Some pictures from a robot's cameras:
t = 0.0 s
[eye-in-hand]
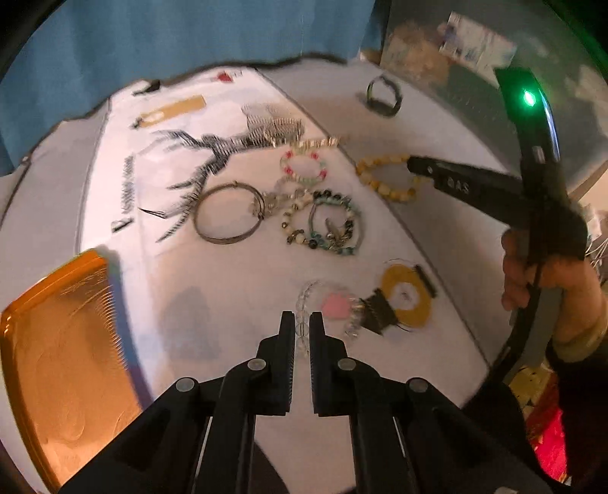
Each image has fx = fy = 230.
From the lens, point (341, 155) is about 25 cm away.
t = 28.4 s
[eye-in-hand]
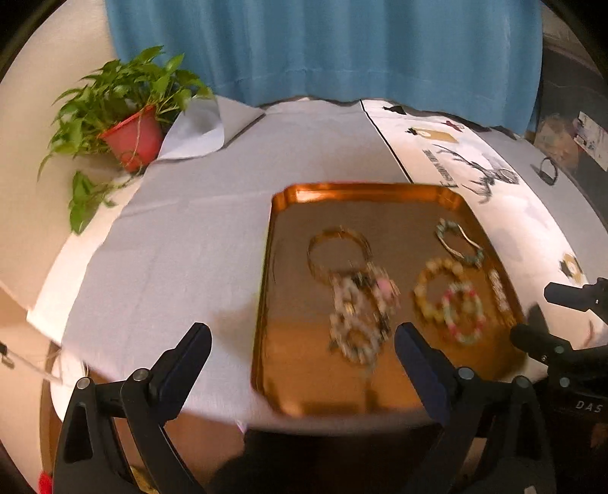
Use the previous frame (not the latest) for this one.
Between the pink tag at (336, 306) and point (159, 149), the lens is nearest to the pink tag at (336, 306).
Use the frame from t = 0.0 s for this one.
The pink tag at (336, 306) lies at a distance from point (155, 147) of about 28 cm.
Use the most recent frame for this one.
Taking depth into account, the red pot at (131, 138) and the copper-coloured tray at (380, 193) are 49 cm apart.
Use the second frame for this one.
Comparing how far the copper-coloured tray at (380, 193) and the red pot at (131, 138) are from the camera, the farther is the red pot.
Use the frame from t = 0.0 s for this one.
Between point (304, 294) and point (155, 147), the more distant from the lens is point (155, 147).
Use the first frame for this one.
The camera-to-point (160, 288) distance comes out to 16 cm.
